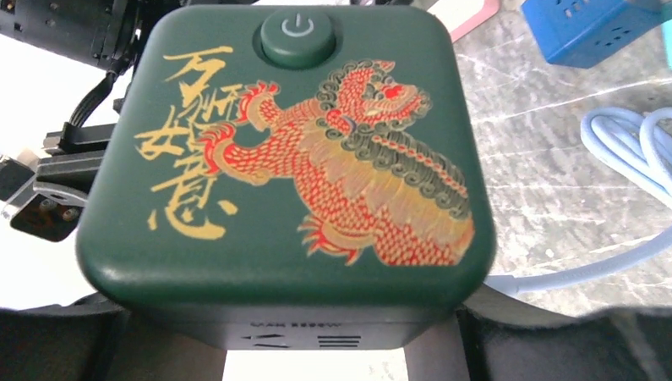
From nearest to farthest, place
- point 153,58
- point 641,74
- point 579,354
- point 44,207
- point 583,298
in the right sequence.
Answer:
1. point 579,354
2. point 153,58
3. point 44,207
4. point 641,74
5. point 583,298

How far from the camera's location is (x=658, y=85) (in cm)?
26.7

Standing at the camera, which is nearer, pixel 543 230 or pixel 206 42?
pixel 206 42

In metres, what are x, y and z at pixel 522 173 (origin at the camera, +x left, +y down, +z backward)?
(-0.191, -0.017, -0.371)

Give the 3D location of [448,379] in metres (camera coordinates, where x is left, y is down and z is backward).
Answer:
(-0.024, 0.041, -0.078)

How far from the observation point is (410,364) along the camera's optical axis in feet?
0.378

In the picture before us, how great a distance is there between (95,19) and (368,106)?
8.13 inches

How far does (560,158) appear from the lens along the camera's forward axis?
0.336 meters

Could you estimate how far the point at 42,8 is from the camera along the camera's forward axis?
188 millimetres

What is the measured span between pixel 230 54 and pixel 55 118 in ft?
2.678

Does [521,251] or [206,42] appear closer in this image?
[206,42]

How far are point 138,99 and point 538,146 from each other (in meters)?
0.373

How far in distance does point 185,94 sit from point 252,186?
22mm

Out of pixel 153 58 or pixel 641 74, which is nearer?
pixel 153 58

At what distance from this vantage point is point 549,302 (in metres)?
0.354

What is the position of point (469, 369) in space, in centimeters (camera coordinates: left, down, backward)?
(-2.4, 3.2, -6.6)

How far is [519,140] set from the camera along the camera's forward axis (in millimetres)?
373

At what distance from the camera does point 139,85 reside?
0.214 ft

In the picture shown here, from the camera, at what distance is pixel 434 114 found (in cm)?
6.5

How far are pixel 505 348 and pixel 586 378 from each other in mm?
12

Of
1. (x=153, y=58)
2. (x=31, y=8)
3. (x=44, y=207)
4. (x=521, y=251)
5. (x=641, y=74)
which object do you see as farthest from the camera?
(x=521, y=251)

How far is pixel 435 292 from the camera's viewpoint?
0.174 ft
